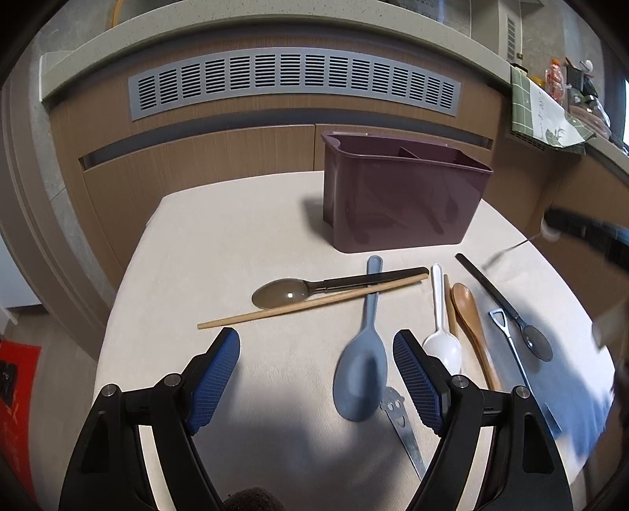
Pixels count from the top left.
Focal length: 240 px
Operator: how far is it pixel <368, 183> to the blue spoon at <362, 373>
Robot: Roughly 14.9 centimeters in a straight line.
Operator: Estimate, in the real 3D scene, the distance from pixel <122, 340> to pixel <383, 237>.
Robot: My estimate is 27.0 centimeters.
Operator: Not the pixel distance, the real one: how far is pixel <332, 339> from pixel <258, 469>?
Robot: Around 10.8 centimeters.
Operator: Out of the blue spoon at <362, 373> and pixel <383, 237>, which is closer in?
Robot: That would be the blue spoon at <362, 373>.
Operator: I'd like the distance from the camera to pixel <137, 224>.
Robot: 37.2 centimeters or so.
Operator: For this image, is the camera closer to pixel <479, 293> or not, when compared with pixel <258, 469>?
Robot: no
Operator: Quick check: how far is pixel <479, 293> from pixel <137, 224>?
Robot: About 55.3 centimeters.
